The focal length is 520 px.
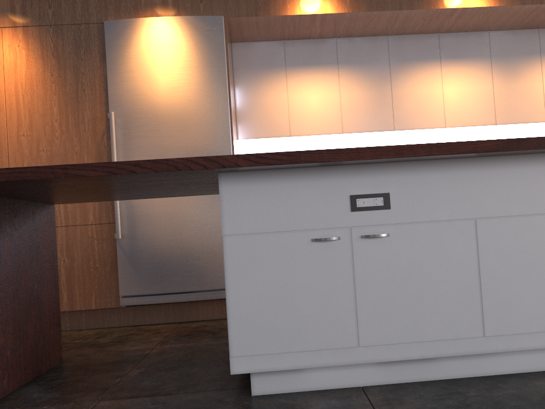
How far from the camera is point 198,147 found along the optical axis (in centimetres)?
417

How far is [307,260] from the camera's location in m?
2.07

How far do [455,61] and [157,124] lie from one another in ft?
9.17

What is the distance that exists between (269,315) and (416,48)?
363 centimetres

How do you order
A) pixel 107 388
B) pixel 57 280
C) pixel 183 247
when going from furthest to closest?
pixel 183 247 > pixel 57 280 > pixel 107 388

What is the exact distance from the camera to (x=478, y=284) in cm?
206

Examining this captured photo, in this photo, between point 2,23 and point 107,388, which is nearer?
point 107,388

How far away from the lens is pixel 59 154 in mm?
4225

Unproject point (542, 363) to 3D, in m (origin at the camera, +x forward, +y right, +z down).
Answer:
(2.10, 1.14, 0.67)

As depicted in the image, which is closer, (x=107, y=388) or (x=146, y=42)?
(x=107, y=388)

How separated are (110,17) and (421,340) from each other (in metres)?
3.58

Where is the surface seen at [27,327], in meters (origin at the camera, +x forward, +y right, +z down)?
(2.66, -1.23, 0.62)

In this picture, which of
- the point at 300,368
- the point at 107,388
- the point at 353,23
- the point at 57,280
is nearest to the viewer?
the point at 300,368

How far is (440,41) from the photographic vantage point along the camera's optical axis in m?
4.83

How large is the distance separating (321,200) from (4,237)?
1530 mm

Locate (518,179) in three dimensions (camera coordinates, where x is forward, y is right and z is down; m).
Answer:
(2.09, 1.01, -0.10)

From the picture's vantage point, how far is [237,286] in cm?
207

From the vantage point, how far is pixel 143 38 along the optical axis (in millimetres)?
4212

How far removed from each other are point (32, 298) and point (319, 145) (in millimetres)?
3020

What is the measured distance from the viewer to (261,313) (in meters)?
2.06

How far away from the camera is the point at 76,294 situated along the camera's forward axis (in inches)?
164

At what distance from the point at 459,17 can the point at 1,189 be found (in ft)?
12.8
